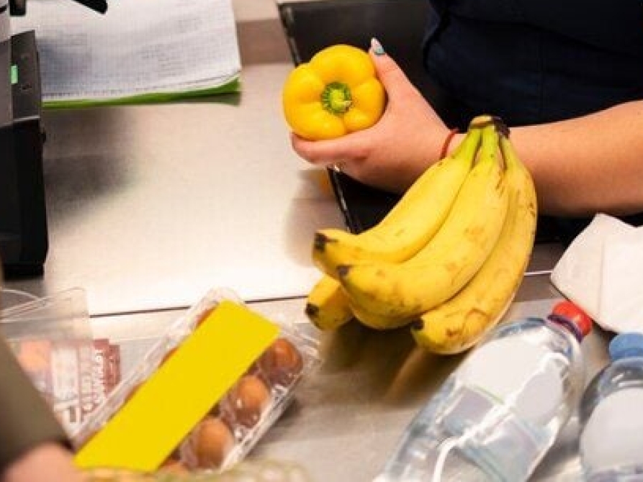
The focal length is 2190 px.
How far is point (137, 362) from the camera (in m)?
1.71
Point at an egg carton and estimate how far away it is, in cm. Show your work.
Location: (232, 406)
Edges: (78, 445), (318, 357)
Apparent span = √((318 − 78)² + (445 − 357)²) = 256 px
Physical span ≈ 19.4 cm
Depth = focal length × physical span ÷ apparent span = 2190 × 19.4 ÷ 256 = 166.0 cm
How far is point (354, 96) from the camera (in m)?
1.91
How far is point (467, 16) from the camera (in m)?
1.99
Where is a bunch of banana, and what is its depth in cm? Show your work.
Location: (437, 249)
Edges: (322, 328), (528, 174)
Apparent span = √((528 − 322)² + (328 − 174)²) = 257 px
Physical span ≈ 20.4 cm
Depth = focal length × physical span ÷ apparent span = 2190 × 20.4 ÷ 257 = 173.8 cm
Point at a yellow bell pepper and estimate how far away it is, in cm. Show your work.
Location: (333, 94)
Edges: (286, 119), (374, 73)
Apparent span = √((374 − 286)² + (119 − 73)²) = 99 px
Physical span ≈ 8.6 cm
Depth = focal length × physical span ÷ apparent span = 2190 × 8.6 ÷ 99 = 190.2 cm
